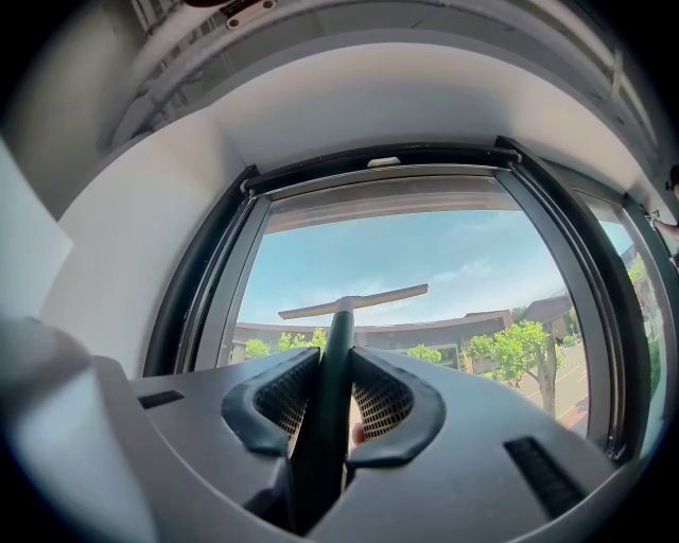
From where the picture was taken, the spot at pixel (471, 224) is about 31.7 centimeters away.
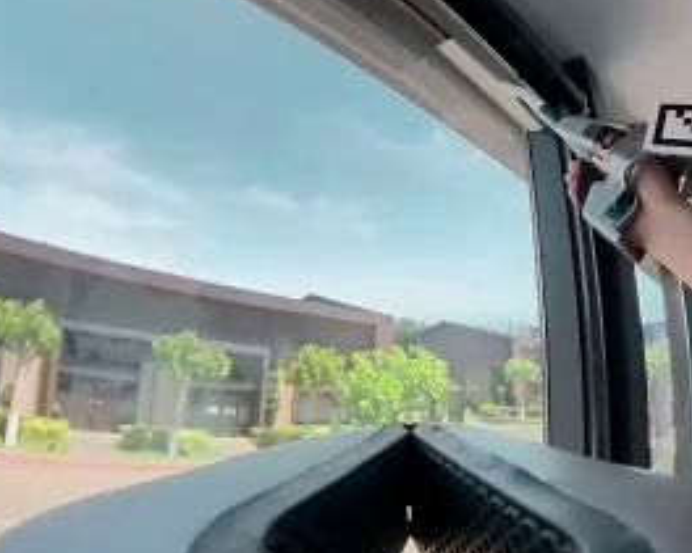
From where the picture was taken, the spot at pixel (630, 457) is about 44.3 centimeters away.
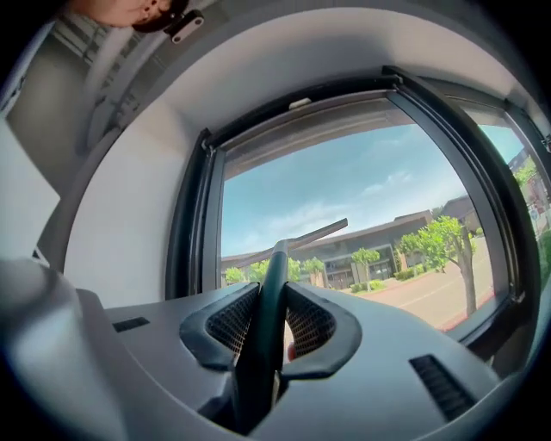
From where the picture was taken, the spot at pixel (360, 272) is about 25.5 centimeters away.
